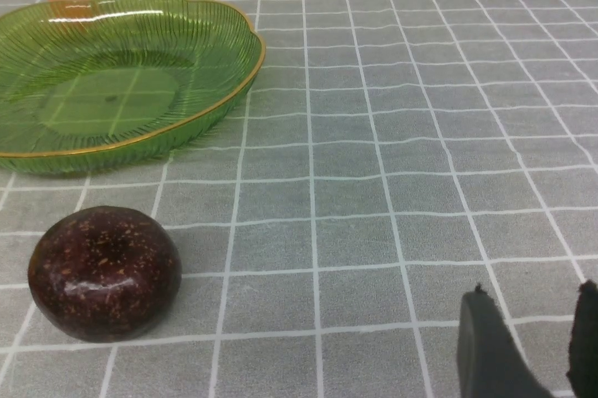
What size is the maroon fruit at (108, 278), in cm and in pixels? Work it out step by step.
True size ≈ 6.5 cm
Edge pixels: (65, 217), (143, 328)
Size in the image = √((143 - 65)² + (328 - 217)²) = 136 px
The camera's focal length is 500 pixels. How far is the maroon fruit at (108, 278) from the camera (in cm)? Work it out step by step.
Depth = focal length × true size / size in the image = 500 × 6.5 / 136 = 23.9 cm
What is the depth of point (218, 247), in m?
0.299
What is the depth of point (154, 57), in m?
0.456
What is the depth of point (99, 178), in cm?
34.2
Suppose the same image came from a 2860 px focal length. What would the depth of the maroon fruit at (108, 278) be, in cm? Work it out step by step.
Depth = focal length × true size / size in the image = 2860 × 6.5 / 136 = 136.7 cm
